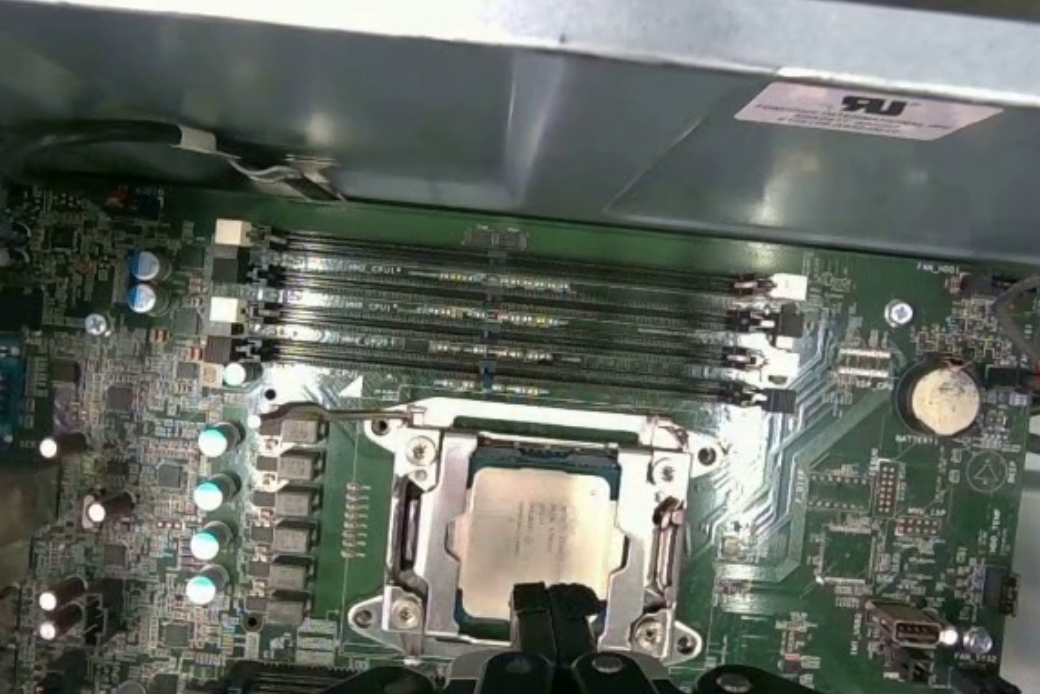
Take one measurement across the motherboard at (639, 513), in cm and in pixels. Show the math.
Actual span ≈ 28.0 cm
Edges: (58, 475), (1014, 538)
Apparent span = √((1014 - 58)² + (538 - 475)²) = 958 px
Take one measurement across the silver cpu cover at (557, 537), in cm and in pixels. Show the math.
Actual span ≈ 8.3 cm
Edges: (390, 523), (682, 549)
Apparent span = √((682 - 390)² + (549 - 523)²) = 293 px
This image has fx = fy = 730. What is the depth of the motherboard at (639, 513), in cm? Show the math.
Depth = focal length × actual span / apparent span = 730 × 28.0 / 958 = 21.3 cm
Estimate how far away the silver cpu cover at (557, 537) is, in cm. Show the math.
Depth = focal length × actual span / apparent span = 730 × 8.3 / 293 = 20.7 cm
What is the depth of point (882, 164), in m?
0.12
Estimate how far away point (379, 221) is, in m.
0.20
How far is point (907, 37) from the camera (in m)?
0.06
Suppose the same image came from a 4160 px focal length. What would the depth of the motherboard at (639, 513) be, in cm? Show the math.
Depth = focal length × actual span / apparent span = 4160 × 28.0 / 958 = 121.6 cm
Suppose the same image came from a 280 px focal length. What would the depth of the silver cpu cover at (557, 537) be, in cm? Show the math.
Depth = focal length × actual span / apparent span = 280 × 8.3 / 293 = 7.9 cm
